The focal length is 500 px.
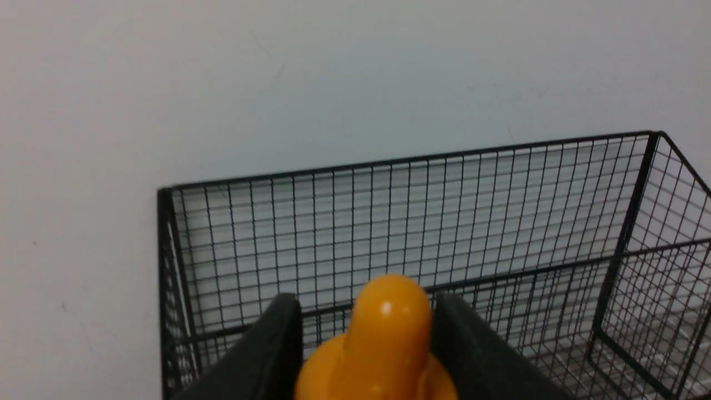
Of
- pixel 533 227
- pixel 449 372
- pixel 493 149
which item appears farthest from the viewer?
pixel 533 227

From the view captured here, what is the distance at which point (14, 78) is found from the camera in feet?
0.774

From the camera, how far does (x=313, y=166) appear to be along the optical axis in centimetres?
30.9

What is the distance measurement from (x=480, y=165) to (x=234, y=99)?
0.175 m

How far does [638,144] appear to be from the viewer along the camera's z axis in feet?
1.287

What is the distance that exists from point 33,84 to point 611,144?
1.233ft

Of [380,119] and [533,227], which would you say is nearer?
[380,119]

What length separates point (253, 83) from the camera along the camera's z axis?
0.893 feet

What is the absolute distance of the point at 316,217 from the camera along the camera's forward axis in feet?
1.067

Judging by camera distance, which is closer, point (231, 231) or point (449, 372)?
point (449, 372)

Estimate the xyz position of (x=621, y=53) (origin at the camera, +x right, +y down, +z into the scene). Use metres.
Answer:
(0.180, -0.105, 0.345)

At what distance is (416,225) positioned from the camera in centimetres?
35.5

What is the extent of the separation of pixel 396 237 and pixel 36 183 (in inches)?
8.58

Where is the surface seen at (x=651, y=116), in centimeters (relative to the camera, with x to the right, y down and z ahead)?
(22.4, -6.8, 38.5)

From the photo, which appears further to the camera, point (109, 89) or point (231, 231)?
point (231, 231)

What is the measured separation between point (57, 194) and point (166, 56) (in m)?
0.094

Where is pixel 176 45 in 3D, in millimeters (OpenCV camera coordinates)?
(-91, -81, 252)

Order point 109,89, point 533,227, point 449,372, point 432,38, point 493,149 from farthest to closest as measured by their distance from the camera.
point 533,227, point 493,149, point 432,38, point 109,89, point 449,372

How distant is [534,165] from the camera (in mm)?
366

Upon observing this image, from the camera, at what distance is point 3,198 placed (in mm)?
258

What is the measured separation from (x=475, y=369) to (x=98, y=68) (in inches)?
9.31

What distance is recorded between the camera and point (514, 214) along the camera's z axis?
1.255 feet

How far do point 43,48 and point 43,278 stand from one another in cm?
12.9
